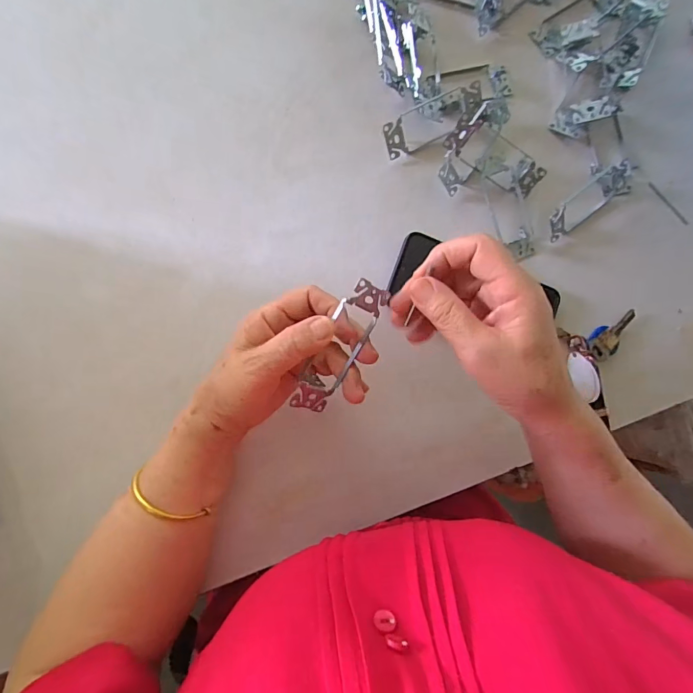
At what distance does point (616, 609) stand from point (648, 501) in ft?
0.387

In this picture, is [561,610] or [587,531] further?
[587,531]

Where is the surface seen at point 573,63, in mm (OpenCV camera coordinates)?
(237, -296, 426)

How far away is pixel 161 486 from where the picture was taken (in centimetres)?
30.5

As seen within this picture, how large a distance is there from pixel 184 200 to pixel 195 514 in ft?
0.914

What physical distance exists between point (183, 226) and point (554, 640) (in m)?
0.408

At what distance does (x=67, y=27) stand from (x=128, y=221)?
192 millimetres

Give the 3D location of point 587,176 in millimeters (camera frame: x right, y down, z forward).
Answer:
(253, -178, 427)

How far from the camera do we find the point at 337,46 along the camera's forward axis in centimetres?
40.6

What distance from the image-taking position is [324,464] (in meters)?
0.381

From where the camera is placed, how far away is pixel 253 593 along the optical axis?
0.266 metres

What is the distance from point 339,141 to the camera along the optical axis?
40.2 centimetres

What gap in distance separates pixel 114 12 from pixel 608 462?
58.1cm

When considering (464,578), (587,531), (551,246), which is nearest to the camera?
(464,578)

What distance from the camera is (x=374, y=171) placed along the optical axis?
1.321 feet

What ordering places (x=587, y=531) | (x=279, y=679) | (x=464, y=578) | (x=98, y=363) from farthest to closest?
(x=98, y=363)
(x=587, y=531)
(x=464, y=578)
(x=279, y=679)

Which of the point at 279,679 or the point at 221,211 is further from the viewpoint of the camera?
the point at 221,211

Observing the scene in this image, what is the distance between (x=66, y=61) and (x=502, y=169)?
426mm

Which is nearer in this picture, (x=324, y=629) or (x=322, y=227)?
(x=324, y=629)

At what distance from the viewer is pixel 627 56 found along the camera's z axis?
433mm

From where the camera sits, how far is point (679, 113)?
446mm

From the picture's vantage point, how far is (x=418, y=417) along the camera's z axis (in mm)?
393

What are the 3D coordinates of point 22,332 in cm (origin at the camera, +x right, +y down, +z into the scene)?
(-28.7, -1.2, 36.0)
